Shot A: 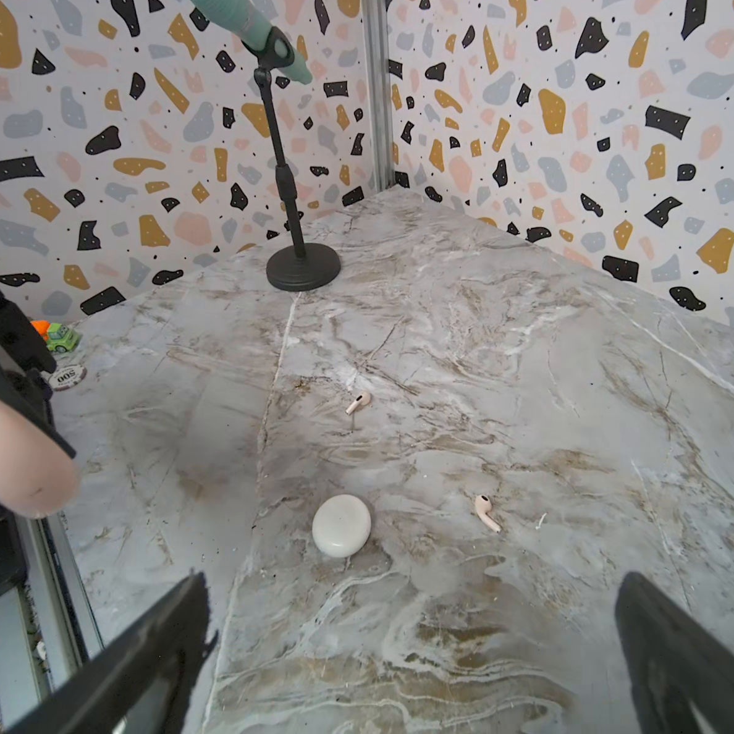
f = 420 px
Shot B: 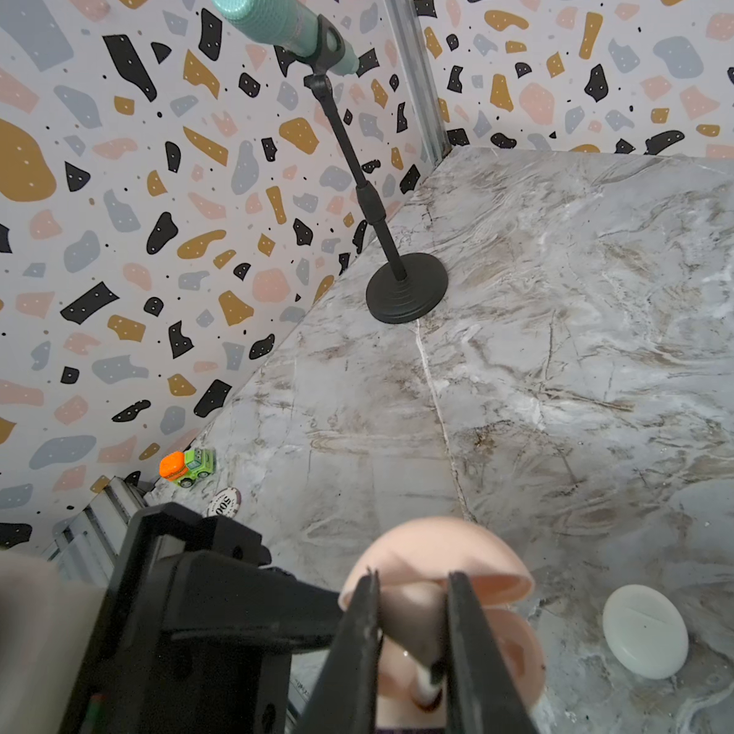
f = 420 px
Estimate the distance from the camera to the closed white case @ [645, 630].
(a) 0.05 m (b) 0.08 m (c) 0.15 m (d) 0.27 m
d
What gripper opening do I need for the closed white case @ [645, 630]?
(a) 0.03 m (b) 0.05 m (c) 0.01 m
b
